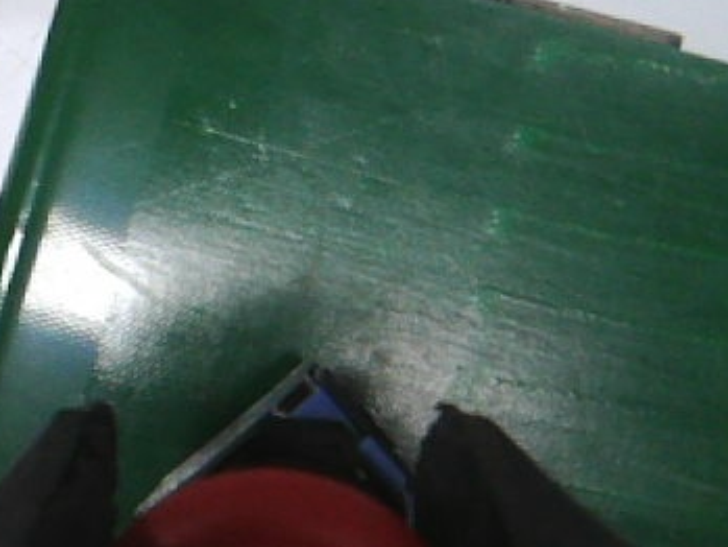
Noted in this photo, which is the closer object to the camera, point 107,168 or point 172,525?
point 172,525

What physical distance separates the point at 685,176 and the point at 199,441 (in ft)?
0.318

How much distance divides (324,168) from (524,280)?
0.040 m

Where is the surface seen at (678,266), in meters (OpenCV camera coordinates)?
(0.055, -0.001, 0.185)

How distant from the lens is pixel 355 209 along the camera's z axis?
181 mm

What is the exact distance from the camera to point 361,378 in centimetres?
17.9

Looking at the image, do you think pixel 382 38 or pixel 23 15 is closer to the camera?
pixel 382 38

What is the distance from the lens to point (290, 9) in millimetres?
182

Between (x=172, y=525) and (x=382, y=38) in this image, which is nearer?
(x=172, y=525)

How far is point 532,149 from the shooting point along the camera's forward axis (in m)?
0.184

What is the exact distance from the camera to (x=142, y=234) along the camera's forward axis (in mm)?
177

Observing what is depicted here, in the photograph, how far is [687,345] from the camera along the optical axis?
0.604 feet

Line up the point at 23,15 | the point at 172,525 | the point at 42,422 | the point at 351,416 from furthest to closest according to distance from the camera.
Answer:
1. the point at 23,15
2. the point at 42,422
3. the point at 351,416
4. the point at 172,525

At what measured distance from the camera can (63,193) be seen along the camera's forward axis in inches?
6.95

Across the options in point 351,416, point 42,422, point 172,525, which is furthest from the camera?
point 42,422

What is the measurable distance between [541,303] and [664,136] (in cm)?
3.7

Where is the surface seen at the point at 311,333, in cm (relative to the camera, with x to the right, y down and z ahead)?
(-0.9, 1.0, 17.9)

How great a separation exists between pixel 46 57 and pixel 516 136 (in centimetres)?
8.6

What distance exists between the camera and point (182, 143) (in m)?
0.179

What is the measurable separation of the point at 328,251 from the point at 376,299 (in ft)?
0.039

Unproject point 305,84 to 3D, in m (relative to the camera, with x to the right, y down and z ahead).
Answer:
(-0.010, -0.034, 0.181)

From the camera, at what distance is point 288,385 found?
0.157 m

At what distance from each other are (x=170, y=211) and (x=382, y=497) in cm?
6.7
